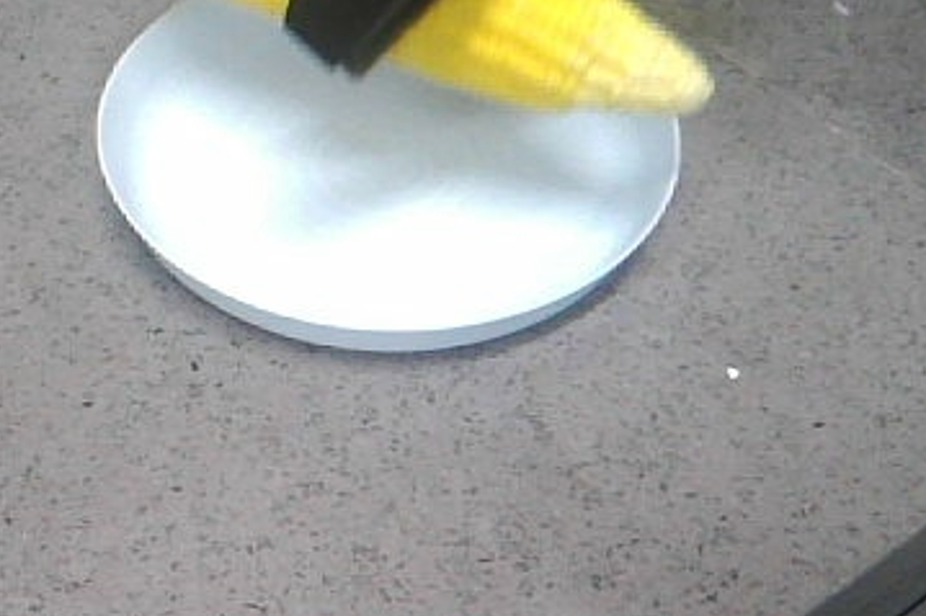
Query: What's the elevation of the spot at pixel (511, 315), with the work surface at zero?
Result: 1.6 centimeters
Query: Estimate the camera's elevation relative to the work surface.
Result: 27.8 centimeters
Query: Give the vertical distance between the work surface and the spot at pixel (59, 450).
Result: 0.0 centimeters
